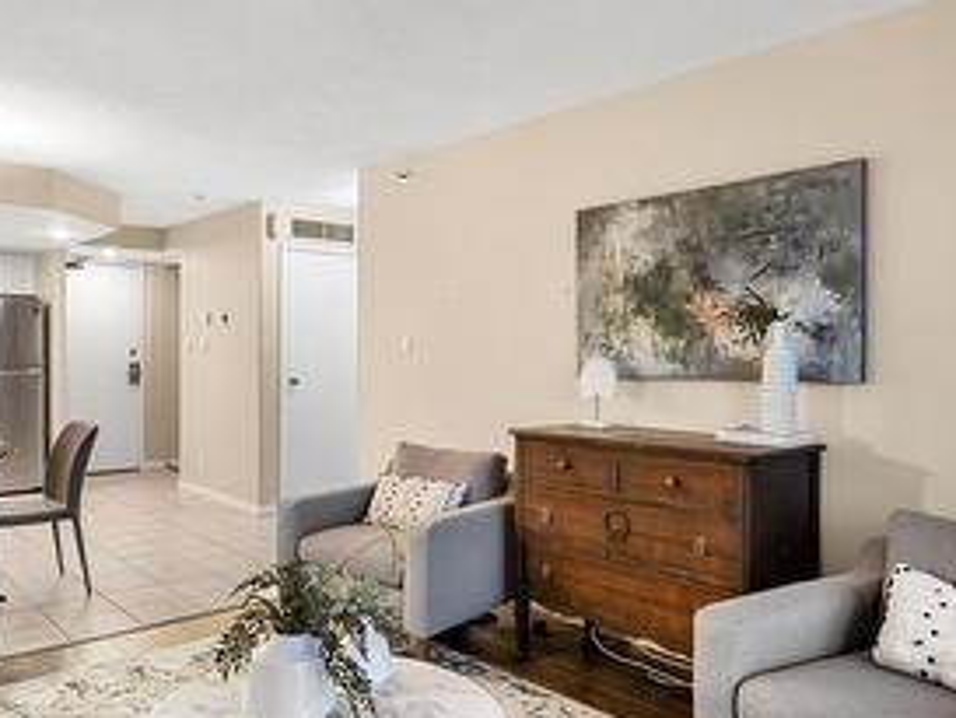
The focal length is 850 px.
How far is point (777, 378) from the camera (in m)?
2.980
